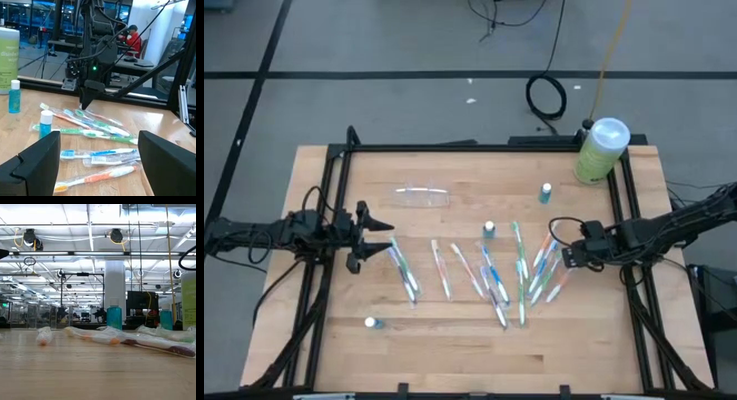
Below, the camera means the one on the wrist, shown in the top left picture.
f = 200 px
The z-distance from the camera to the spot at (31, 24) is 466.1cm.
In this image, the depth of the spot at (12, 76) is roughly 63.6cm.
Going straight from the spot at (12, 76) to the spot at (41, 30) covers 429.5cm.
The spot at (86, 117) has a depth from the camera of 58.3cm.
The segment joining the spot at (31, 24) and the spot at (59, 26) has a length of 382.9cm.
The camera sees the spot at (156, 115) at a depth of 70.9cm.
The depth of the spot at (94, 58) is 53.6cm.
